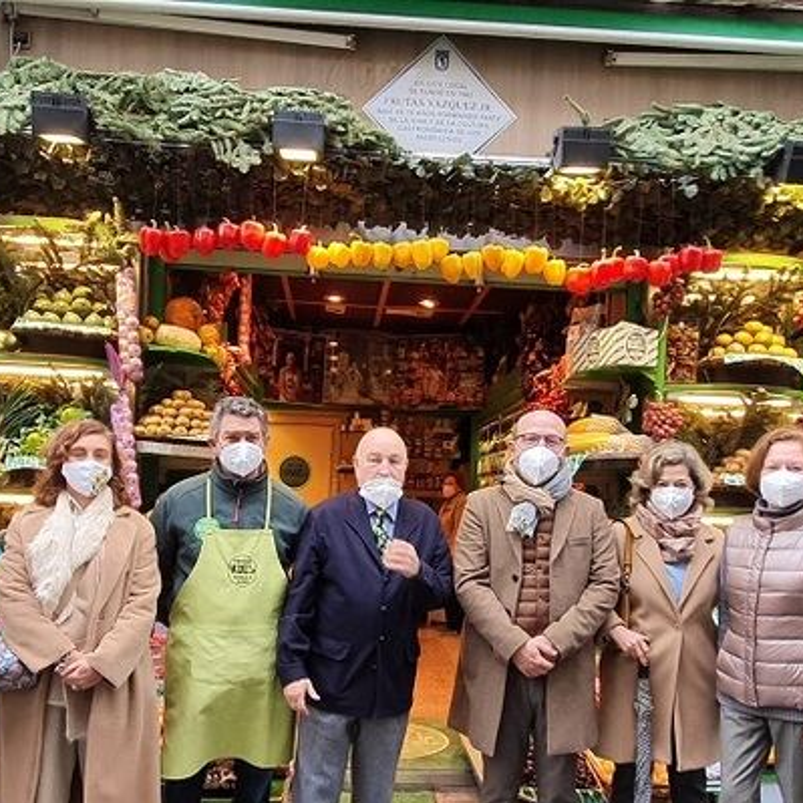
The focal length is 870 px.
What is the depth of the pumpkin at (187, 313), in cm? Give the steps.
Endpoints: (164, 315), (204, 315)
True size: about 26.6 cm
Apparent size = 204 - 164 = 40 px
Distance from the camera = focal length * true size / apparent size = 870 * 26.6 / 40 = 578.5 cm
